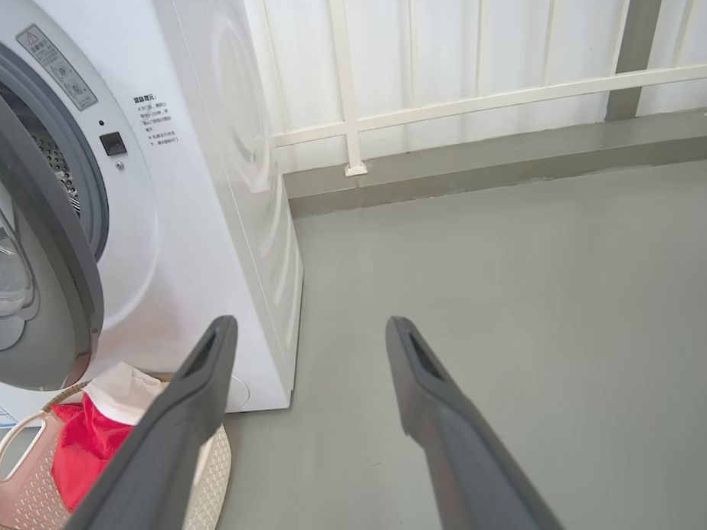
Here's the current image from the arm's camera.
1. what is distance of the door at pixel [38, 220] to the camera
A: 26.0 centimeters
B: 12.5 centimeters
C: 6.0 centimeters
A: 26.0 centimeters
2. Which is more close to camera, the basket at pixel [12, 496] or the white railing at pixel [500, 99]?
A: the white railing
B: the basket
B: the basket
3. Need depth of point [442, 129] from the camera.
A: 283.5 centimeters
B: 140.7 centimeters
B: 140.7 centimeters
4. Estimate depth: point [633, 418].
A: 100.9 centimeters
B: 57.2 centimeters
B: 57.2 centimeters
